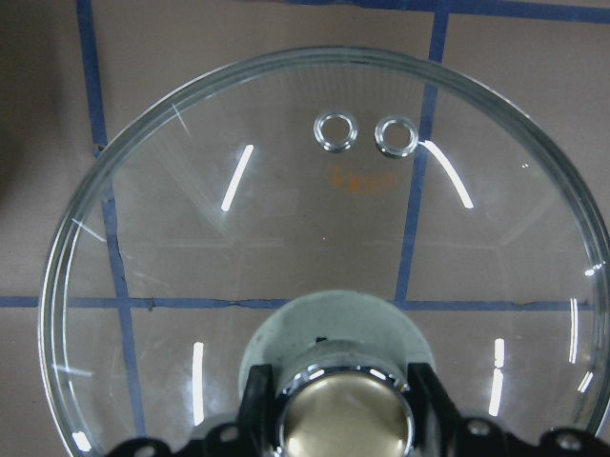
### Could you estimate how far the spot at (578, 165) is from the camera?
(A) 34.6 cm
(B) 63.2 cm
(A)

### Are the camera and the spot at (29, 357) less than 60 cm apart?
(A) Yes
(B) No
(A)

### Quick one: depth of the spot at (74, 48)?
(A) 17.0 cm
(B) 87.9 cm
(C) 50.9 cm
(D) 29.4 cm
(D)

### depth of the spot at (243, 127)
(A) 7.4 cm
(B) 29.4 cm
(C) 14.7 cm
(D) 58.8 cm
(B)

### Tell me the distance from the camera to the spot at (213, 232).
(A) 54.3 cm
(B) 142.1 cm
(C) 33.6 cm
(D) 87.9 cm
(C)

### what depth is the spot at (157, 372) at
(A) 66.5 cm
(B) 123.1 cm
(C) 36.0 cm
(C)

